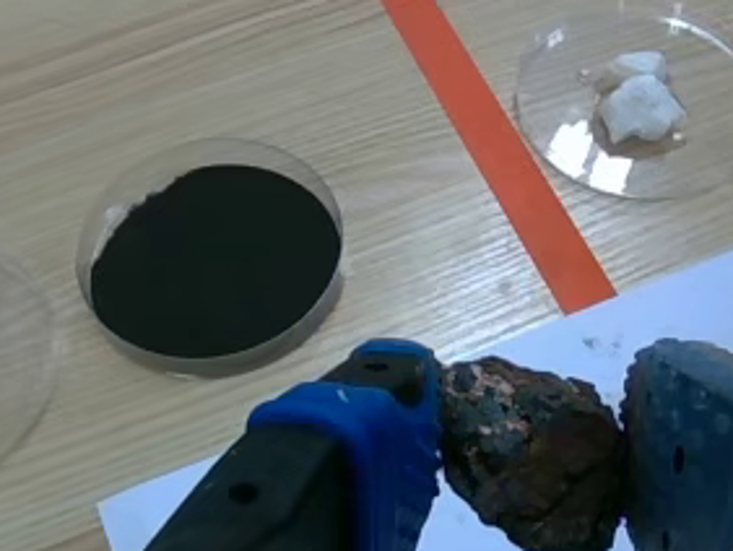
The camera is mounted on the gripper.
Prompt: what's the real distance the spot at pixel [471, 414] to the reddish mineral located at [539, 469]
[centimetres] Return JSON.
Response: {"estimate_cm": 1.3}

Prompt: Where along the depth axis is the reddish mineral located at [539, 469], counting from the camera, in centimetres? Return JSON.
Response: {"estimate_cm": 14.6}

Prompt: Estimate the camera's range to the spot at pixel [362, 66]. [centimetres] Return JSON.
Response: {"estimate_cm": 39.9}

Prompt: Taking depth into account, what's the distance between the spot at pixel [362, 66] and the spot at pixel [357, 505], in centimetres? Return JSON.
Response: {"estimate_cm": 29.8}

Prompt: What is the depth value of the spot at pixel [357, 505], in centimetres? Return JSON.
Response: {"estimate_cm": 11.9}

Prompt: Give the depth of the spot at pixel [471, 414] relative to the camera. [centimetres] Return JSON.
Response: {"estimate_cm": 15.0}

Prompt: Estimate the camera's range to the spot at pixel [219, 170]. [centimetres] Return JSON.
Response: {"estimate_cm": 37.1}

